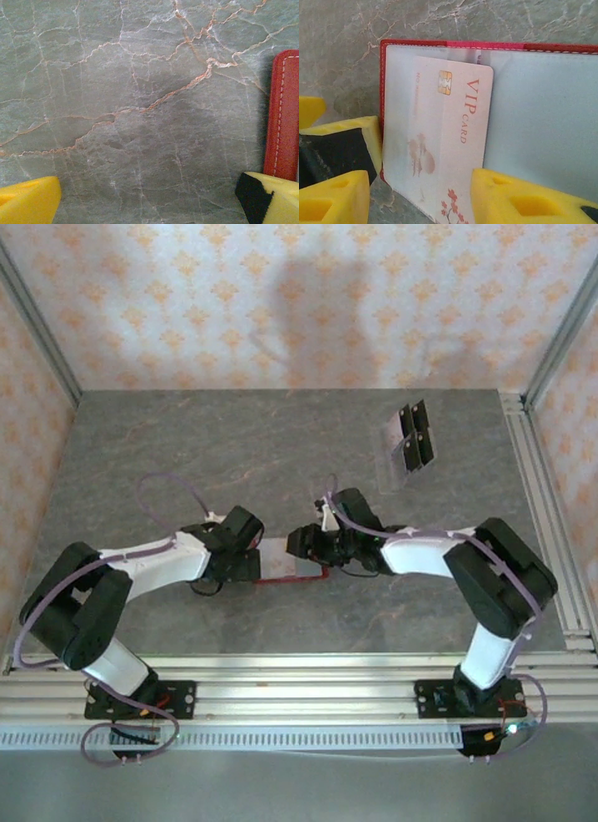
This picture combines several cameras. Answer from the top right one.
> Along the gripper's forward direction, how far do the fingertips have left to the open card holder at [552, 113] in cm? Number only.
1.1
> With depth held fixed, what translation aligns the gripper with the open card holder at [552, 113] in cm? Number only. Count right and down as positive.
[+4.9, -2.2]
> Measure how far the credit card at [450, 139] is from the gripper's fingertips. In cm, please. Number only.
3.9
